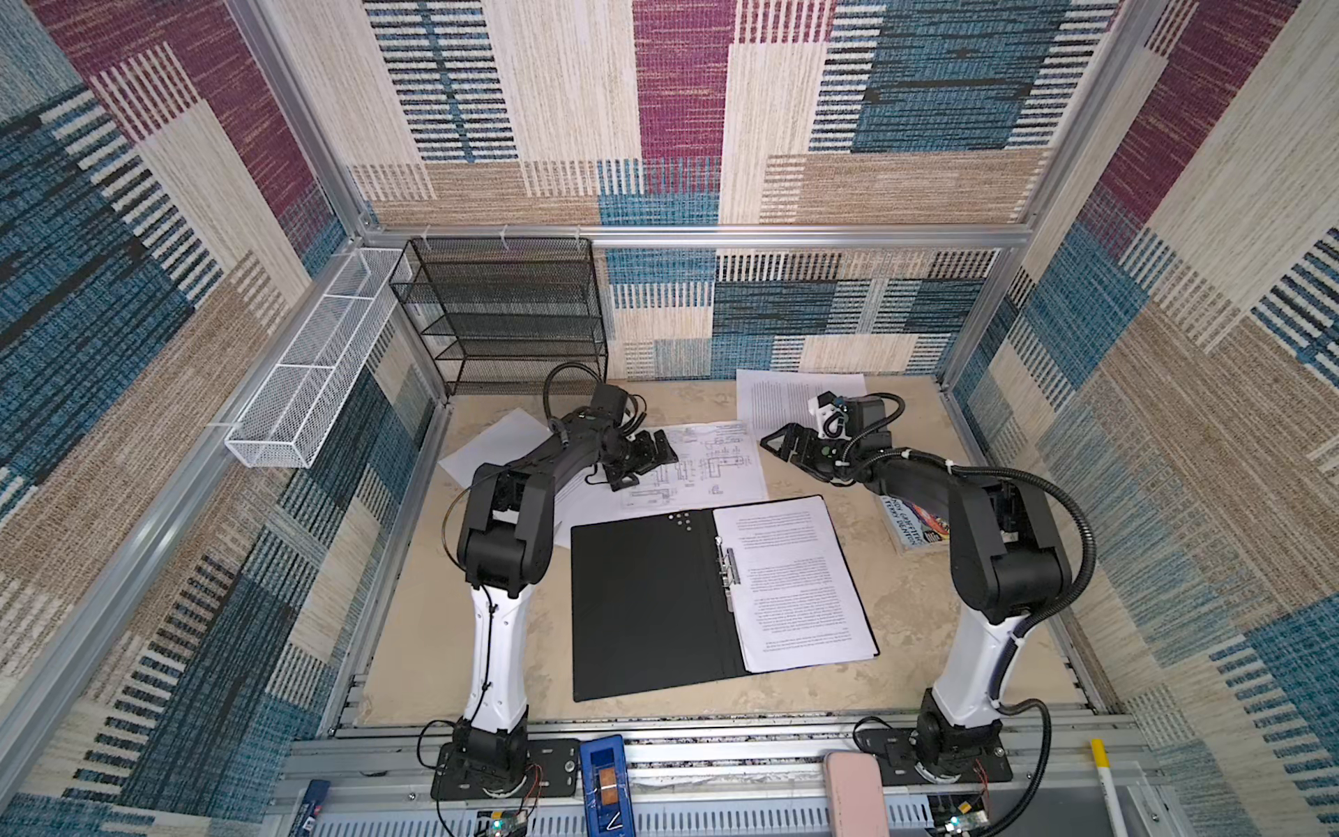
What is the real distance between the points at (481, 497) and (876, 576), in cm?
68.7
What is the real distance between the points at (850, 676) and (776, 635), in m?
0.126
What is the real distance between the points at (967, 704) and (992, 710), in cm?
3.7
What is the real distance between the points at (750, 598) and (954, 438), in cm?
59.0
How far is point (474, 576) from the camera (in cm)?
59.9
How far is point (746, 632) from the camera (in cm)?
86.1
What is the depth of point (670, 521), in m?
1.003
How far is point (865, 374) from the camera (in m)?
1.260
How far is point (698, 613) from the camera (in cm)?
89.0
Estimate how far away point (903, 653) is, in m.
0.850
